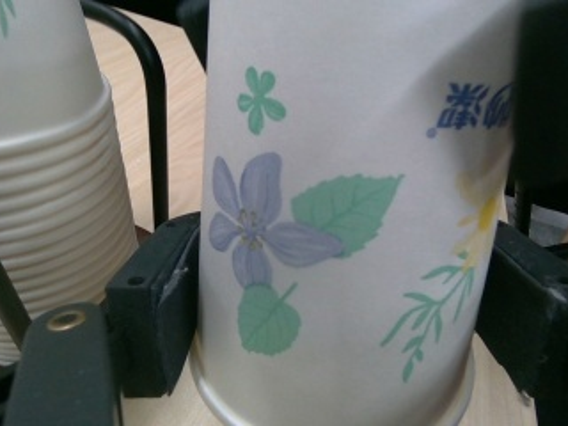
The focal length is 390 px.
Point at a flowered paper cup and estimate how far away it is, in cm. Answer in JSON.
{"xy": [357, 144], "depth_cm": 4.7}
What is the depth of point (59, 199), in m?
0.11
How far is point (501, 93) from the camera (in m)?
0.05
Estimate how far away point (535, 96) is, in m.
0.04
